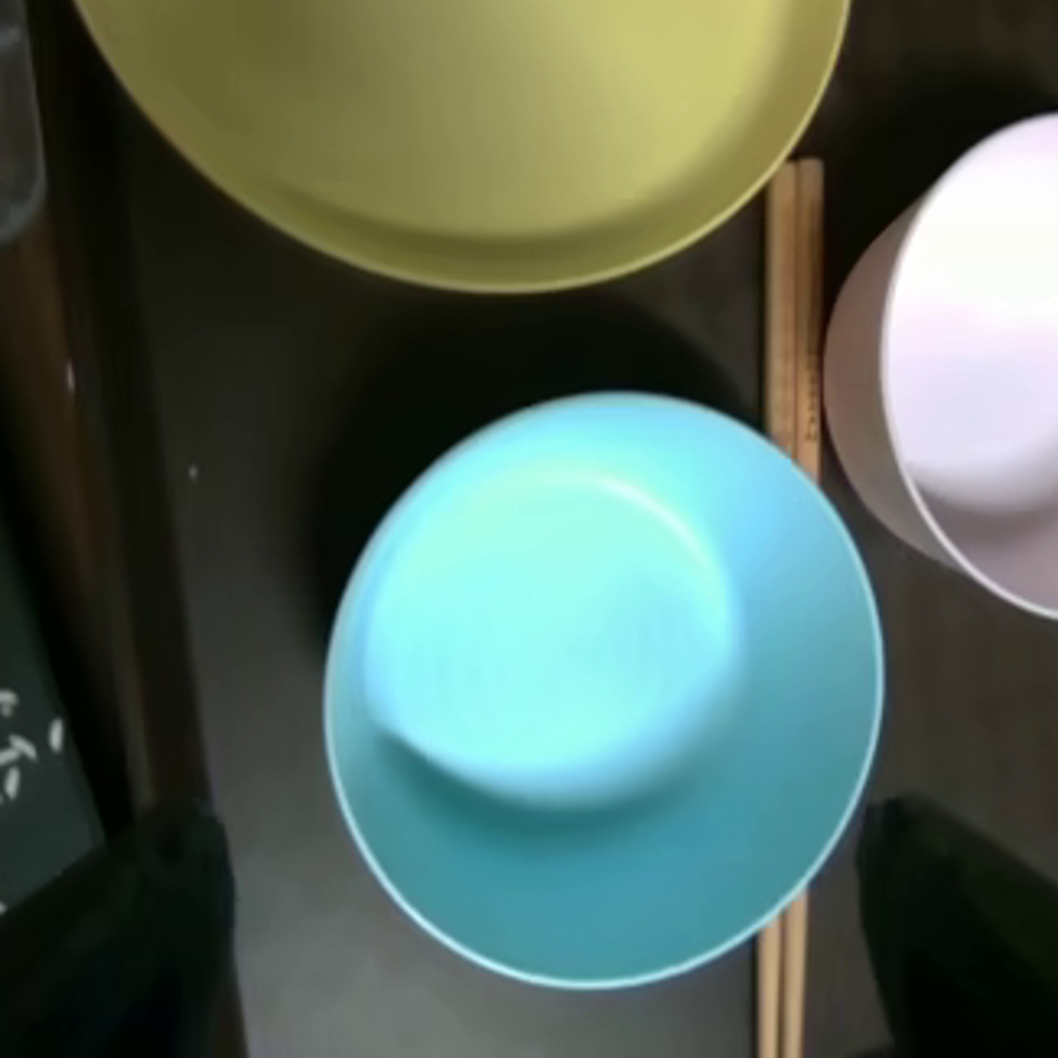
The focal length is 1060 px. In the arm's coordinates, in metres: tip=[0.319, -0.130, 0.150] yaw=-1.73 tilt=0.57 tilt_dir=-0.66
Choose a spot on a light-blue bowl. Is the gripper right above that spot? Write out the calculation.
Light-blue bowl: at (607, 662)
Where the gripper would land: (352, 659)
Offset right in the image ≈ 0.065 m
Offset up in the image ≈ -0.007 m
Image right, in the arm's axes = (cos(yaw), sin(yaw)) = (cos(-1.73), sin(-1.73)) = (-0.159, -0.987)
Image up, in the arm's axes = (-sin(yaw), cos(yaw)) = (0.987, -0.159)
Move = offset right * image right + offset up * image up = 0.065 * (-0.159, -0.987) + (-0.007) * (0.987, -0.159) = (-0.017, -0.063) m
Goal = tip + move = (0.319, -0.130) + (-0.017, -0.063) = (0.302, -0.193) m
Length of the move = sqrt((-0.017)^2 + (-0.063)^2) = 0.065 m
Lined up (within 0.02 m)? 0.065 >= 0.02, so no
